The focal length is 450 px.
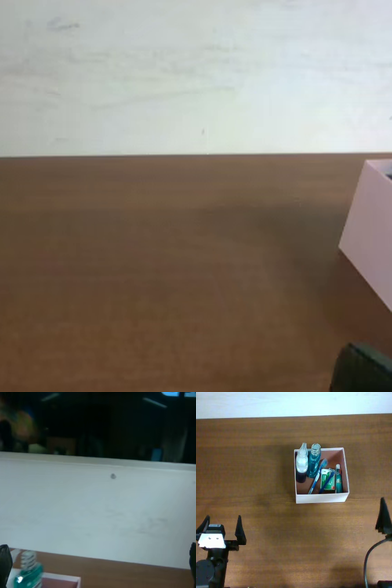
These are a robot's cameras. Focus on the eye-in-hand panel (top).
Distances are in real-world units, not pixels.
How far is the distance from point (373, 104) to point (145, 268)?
430 mm

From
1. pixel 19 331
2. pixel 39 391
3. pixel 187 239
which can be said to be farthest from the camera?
pixel 187 239

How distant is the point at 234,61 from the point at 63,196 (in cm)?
27.9

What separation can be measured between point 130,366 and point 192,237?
0.171 metres

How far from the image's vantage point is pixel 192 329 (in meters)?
0.340

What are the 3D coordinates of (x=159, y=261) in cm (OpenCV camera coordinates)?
(-3.5, 6.0, 41.2)

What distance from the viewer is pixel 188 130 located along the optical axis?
0.627 metres

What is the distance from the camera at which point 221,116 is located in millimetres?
627

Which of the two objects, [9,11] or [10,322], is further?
[9,11]

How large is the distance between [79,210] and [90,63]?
19.9 cm

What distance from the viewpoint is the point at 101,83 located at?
1.880ft

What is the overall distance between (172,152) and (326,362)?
0.379 meters

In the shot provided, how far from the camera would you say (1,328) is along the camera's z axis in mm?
318

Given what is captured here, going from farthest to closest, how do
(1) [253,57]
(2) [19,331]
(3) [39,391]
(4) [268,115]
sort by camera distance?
1. (4) [268,115]
2. (1) [253,57]
3. (2) [19,331]
4. (3) [39,391]

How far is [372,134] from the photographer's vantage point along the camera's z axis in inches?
26.91

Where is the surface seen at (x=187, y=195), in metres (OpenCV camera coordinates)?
(-0.012, -0.001, 0.531)

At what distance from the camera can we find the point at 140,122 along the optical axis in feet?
1.993

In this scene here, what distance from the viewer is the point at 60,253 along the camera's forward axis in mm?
407

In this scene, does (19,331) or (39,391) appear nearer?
(39,391)

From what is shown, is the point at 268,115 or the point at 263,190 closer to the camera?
the point at 263,190

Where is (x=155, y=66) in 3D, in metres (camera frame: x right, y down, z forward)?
(-0.054, -0.165, 0.578)

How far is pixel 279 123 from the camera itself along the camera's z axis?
648mm

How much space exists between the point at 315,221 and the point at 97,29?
33.9 centimetres
